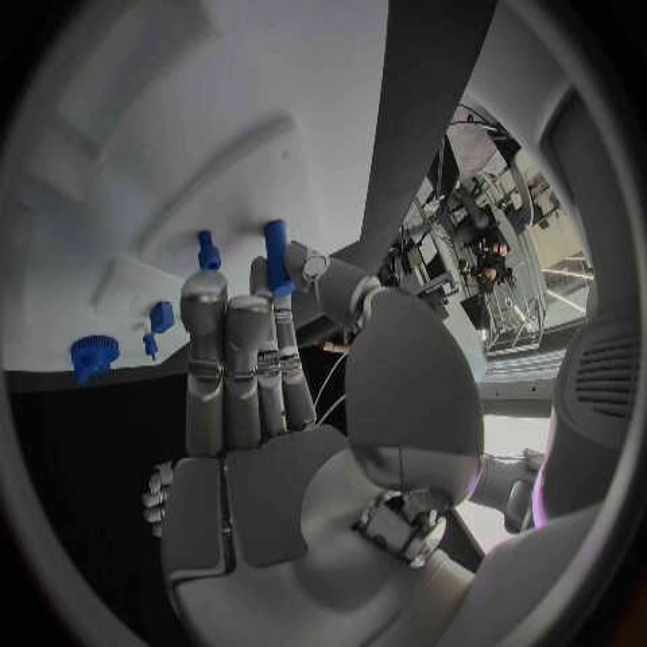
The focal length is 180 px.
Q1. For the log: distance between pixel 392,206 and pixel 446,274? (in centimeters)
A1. 115.5 centimeters

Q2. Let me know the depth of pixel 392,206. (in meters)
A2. 0.182 meters

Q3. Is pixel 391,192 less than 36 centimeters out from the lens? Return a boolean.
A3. True

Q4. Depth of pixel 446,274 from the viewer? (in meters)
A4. 1.022 meters

